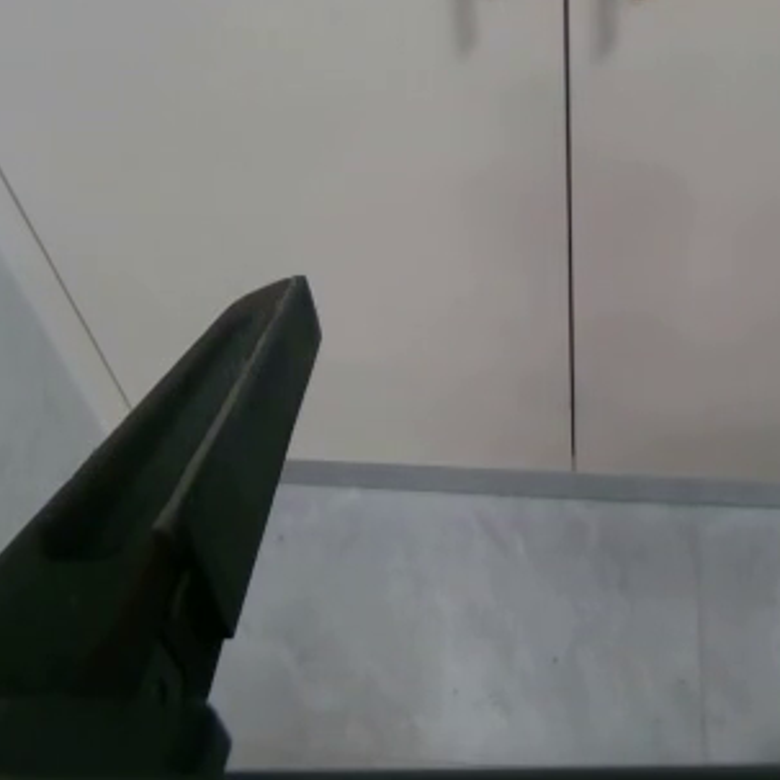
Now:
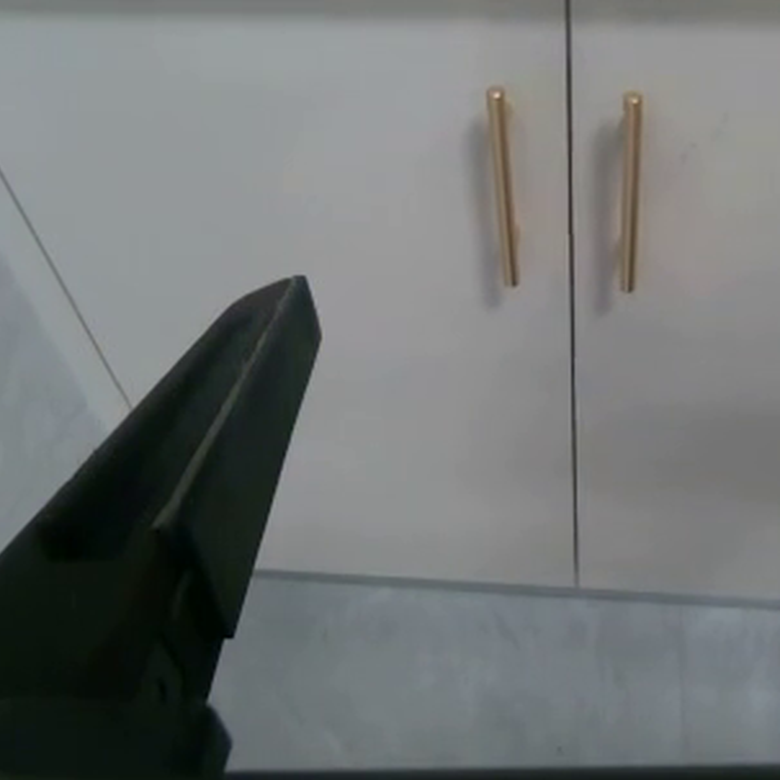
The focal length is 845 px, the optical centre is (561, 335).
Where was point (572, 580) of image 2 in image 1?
[569, 465]
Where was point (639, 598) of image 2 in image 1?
[648, 501]
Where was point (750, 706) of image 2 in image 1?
[779, 617]
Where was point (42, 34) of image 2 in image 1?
out of view
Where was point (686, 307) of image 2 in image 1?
[711, 44]
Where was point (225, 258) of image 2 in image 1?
out of view
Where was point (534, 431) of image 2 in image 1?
[521, 244]
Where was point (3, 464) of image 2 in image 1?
out of view
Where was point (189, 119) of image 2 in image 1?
out of view
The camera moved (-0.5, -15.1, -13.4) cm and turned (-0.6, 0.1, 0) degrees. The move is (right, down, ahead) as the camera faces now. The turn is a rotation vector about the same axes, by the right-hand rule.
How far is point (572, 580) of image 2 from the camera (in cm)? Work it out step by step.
Match in image 1: (569, 465)
Lens distortion: small
With the camera's turn undone = (569, 465) rotated by (0.6, -0.1, 0) degrees = (568, 456)
Disparity in y = 456 − 580 = -124 px
Pixels from centre = 456 − 335 = 121 px
Depth = (focal length × move down − pixels from centre × move ahead) ÷ disparity = (845 × (-15.1) − 121 × (-13.4)) ÷ (-124) = (-12759.5 − (-1621.4)) ÷ (-124) = -11138.1 ÷ (-124) = 89.8 cm
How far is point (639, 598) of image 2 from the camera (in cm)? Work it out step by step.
Match in image 1: (648, 501)
Lens distortion: small
With the camera's turn undone = (648, 501) rotated by (0.6, -0.1, 0) degrees = (646, 492)
Disparity in y = 492 − 598 = -106 px
Pixels from centre = 492 − 335 = 157 px
Depth = (focal length × move down − pixels from centre × move ahead) ÷ disparity = (845 × (-15.1) − 157 × (-13.4)) ÷ (-106) = (-12759.5 − (-2103.8)) ÷ (-106) = -10655.7 ÷ (-106) = 100.5 cm
